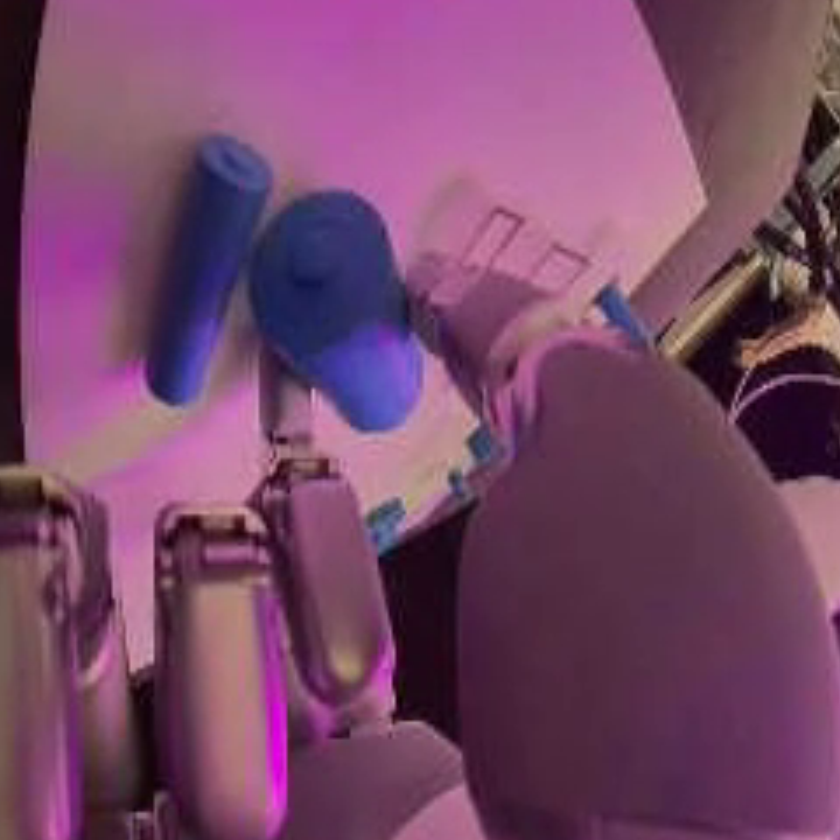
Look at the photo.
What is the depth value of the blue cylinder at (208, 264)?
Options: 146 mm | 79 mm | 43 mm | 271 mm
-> 79 mm
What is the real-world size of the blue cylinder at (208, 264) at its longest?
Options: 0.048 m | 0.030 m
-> 0.048 m
